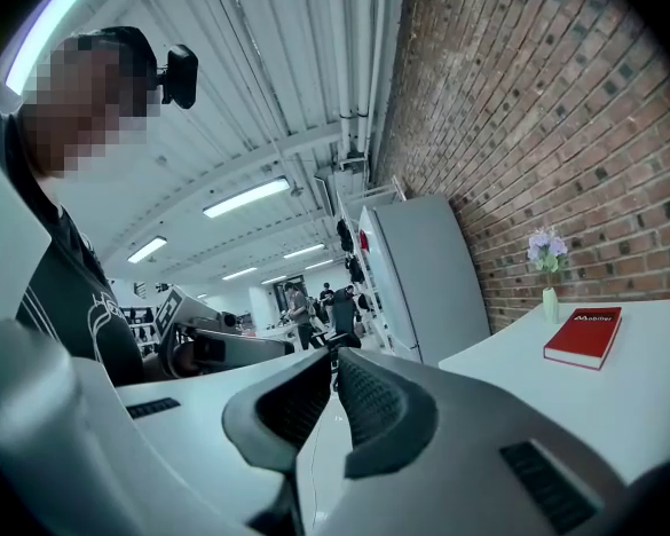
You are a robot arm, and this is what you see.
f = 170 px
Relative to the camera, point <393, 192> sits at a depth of 167 centimeters.
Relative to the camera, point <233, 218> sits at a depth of 288 centimeters.
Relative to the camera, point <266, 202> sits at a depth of 280 centimeters.
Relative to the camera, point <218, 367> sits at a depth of 15 centimeters.
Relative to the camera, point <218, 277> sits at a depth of 371 centimeters.
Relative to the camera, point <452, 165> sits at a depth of 89 centimeters.
